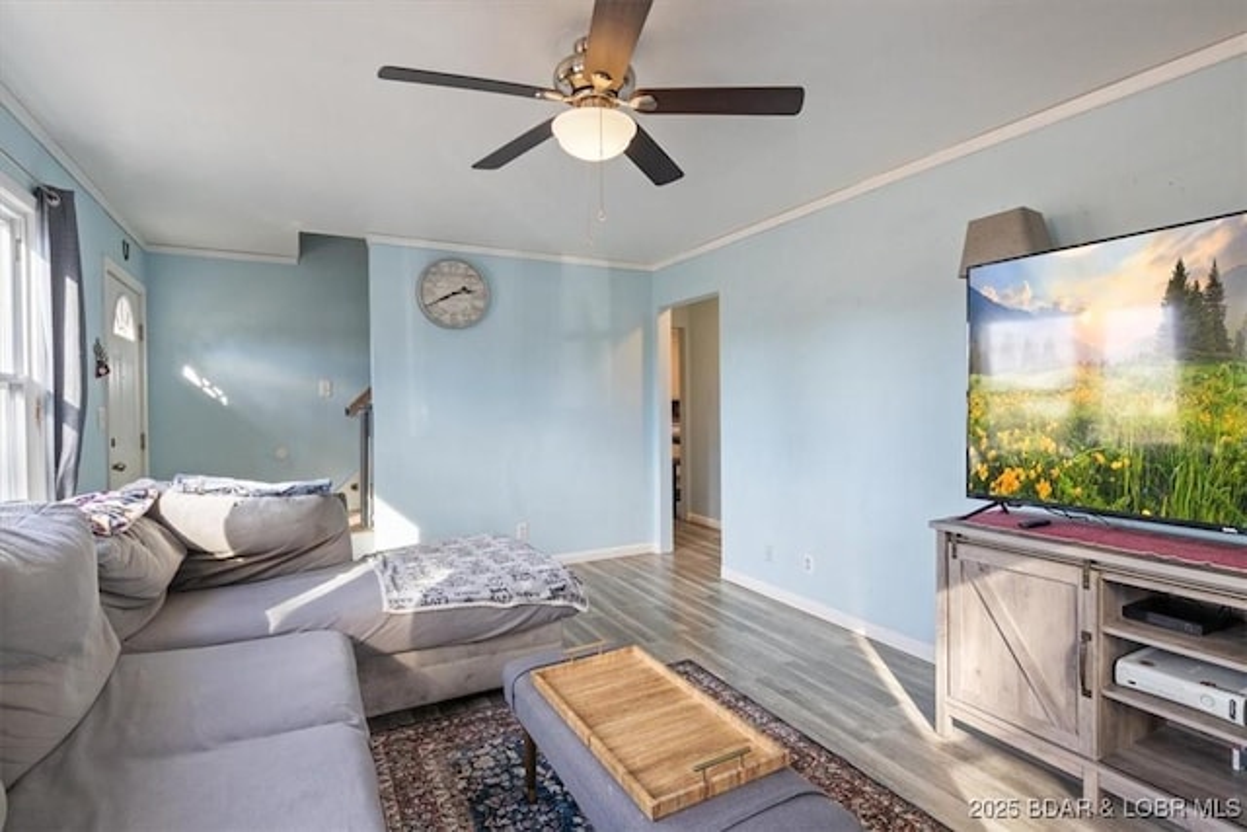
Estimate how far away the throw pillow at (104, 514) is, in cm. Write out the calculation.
Opposite edges: (61, 502), (158, 489)
Real size ~ 35.9 cm
Size in pixels = sqrt((158 - 61)**2 + (502 - 489)**2) = 98 px
Focal length ~ 610 px
Depth = focal length * real size / size in pixels = 610 * 35.9 / 98 = 223.5 cm
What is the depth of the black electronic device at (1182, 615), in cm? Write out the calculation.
Opposite edges: (1129, 602), (1236, 625)
Real size ~ 32.5 cm
Size in pixels = sqrt((1236 - 1129)**2 + (625 - 602)**2) = 109 px
Depth = focal length * real size / size in pixels = 610 * 32.5 / 109 = 181.9 cm
